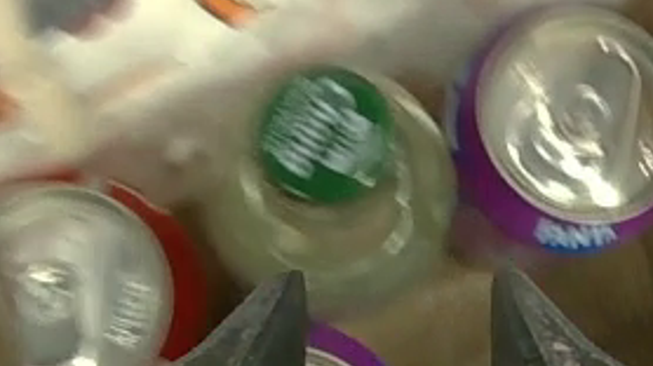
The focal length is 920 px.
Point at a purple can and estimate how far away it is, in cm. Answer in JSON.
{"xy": [569, 111], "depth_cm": 23.0}
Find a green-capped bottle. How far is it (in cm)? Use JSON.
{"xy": [339, 191], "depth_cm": 16.7}
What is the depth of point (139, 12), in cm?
19.7
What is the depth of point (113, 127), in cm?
21.5
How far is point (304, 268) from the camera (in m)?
0.203
